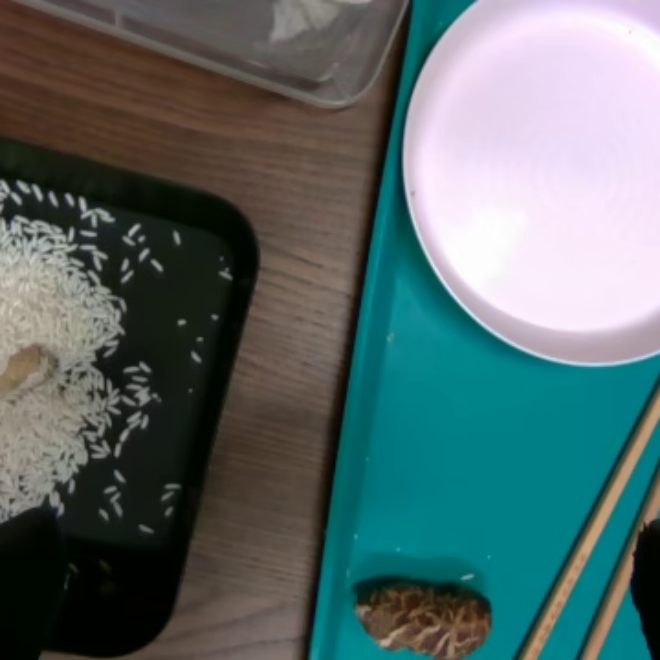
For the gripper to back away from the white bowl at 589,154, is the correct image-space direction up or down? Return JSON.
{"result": "down"}
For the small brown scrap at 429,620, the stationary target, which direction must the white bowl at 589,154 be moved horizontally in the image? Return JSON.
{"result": "left"}
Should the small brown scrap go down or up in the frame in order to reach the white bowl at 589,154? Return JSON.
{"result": "up"}
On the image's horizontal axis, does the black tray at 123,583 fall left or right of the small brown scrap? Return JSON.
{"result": "left"}
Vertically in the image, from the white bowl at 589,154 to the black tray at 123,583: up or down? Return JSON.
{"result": "down"}
